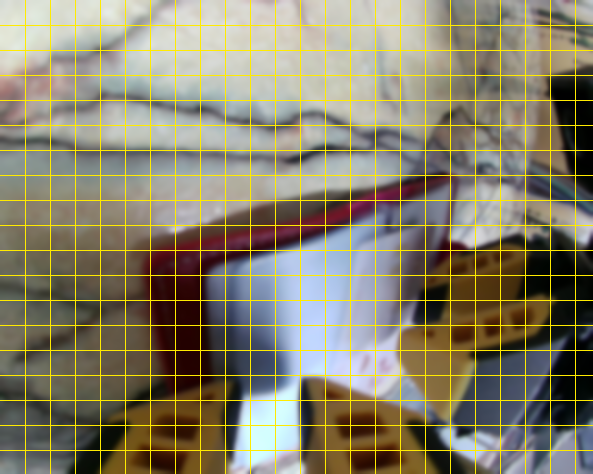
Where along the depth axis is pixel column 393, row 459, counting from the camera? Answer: I'd estimate 5.6 cm.
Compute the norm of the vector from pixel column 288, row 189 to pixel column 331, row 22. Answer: roughly 4.7 cm
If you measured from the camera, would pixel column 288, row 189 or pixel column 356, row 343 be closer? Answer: Pixel column 288, row 189, I think.
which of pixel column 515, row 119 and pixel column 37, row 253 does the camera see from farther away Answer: Pixel column 515, row 119 is deeper.
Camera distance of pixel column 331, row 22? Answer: Pixel column 331, row 22 sits about 7.5 cm away.
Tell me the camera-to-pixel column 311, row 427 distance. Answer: Roughly 6.8 cm from the viewpoint.
